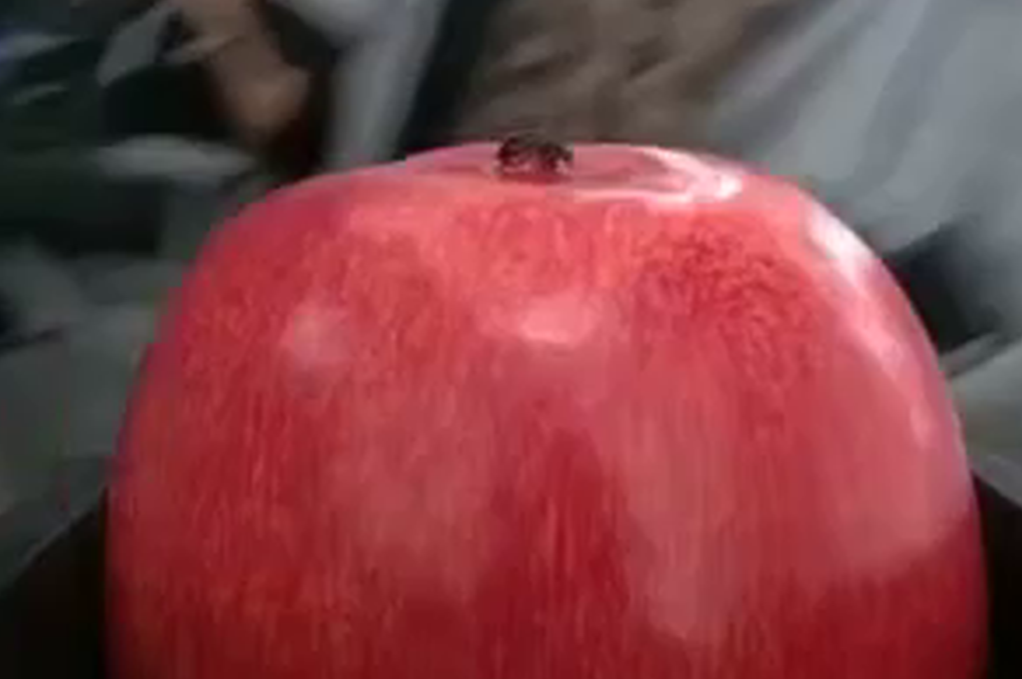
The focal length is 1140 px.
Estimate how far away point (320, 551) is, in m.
0.076
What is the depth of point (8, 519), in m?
0.091
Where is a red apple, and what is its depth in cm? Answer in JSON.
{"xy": [551, 631], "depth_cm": 7.3}
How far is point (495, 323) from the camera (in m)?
0.077
